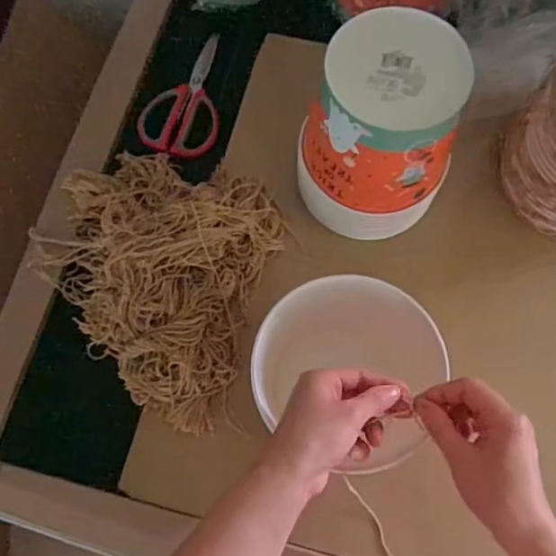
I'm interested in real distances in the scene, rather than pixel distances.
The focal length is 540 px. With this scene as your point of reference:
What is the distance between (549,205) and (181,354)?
1.402 feet

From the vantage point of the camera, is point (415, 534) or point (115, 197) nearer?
point (115, 197)

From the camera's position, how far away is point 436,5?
67.0 centimetres

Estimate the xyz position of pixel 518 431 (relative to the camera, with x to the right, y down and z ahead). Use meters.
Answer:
(0.165, 0.105, 0.369)

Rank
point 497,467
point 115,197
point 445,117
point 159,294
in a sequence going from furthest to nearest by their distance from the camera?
point 115,197, point 159,294, point 445,117, point 497,467

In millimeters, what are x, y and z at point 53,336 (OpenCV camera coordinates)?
(-249, 65, 599)

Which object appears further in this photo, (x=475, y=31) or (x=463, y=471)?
(x=475, y=31)

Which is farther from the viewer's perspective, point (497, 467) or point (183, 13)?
point (183, 13)

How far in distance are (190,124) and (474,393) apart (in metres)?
0.47

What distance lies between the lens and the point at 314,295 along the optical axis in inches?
18.56

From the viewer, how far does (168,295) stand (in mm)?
550

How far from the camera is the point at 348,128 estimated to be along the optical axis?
0.47 m

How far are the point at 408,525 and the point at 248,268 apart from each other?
403 millimetres

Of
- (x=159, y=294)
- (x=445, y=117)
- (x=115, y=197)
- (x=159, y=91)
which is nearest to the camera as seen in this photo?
(x=445, y=117)

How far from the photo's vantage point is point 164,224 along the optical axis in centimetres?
56.5

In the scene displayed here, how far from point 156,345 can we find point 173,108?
314 millimetres

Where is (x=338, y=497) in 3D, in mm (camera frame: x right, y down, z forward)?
(60, 219, 536)

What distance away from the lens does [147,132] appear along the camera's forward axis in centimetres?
66.5

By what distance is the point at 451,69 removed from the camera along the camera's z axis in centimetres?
47.3

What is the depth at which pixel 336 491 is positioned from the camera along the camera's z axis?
53.8 cm

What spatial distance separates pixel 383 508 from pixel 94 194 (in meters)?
0.54

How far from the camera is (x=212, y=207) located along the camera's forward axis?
0.57 meters

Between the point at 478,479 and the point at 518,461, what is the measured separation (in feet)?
0.10
